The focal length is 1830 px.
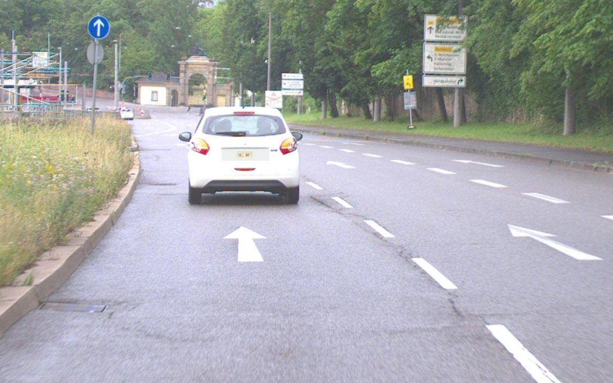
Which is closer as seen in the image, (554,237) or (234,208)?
(554,237)

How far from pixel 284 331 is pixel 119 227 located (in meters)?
8.96

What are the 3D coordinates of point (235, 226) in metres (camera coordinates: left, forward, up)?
(0.90, 23.13, -0.43)

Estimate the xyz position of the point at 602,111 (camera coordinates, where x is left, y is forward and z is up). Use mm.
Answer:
(-10124, 62519, 2723)

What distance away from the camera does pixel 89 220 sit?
61.2ft

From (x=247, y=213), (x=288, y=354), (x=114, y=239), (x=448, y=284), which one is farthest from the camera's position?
(x=247, y=213)

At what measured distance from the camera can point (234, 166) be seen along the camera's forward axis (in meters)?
26.4

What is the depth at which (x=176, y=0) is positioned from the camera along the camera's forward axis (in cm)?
4722

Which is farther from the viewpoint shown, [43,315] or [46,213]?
[46,213]

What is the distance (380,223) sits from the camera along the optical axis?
943 inches

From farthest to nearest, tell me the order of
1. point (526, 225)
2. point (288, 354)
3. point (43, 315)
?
point (526, 225) > point (43, 315) > point (288, 354)

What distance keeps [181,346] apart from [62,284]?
297 cm

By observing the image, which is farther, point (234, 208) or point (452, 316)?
point (234, 208)

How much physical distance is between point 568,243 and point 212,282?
5.39 metres

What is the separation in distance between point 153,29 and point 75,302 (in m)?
33.1

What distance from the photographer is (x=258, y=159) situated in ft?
86.6

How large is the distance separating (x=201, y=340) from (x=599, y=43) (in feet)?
104

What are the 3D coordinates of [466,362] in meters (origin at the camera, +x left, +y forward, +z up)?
(-0.98, 11.20, -1.04)

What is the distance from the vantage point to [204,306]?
14.2 metres

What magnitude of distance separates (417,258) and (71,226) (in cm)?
354

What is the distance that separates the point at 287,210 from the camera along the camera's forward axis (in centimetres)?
2668

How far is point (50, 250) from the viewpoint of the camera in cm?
1625

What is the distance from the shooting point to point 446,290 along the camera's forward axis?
15.4 meters
